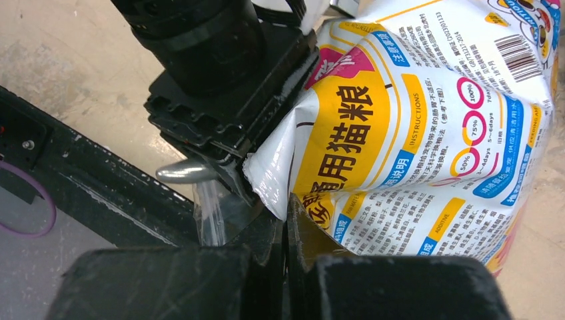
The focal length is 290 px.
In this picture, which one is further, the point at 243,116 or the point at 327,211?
the point at 327,211

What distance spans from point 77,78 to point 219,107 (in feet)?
1.21

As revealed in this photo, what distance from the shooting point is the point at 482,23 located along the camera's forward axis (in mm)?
179

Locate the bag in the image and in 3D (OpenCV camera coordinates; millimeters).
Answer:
(413,134), at (64, -15, 147)

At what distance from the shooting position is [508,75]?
17.6 cm

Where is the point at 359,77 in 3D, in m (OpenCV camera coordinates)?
(0.035, -0.043, 0.143)

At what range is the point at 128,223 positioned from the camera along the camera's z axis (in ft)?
1.30

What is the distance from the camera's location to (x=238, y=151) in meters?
0.14

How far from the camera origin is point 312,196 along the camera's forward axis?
15.3 cm

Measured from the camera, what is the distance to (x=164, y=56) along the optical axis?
0.14 m

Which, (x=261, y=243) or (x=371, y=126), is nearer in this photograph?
(x=261, y=243)

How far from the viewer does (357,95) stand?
14.0 cm

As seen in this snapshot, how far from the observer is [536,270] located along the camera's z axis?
33.7 centimetres

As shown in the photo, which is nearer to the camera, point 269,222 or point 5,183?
point 269,222

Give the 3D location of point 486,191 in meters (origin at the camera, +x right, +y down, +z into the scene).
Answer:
(0.120, 0.017, 0.173)

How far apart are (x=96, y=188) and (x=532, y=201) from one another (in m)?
0.56

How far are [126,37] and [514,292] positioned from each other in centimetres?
58.3

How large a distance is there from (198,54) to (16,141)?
1.428ft

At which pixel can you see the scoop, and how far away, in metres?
(181, 172), 0.184 metres
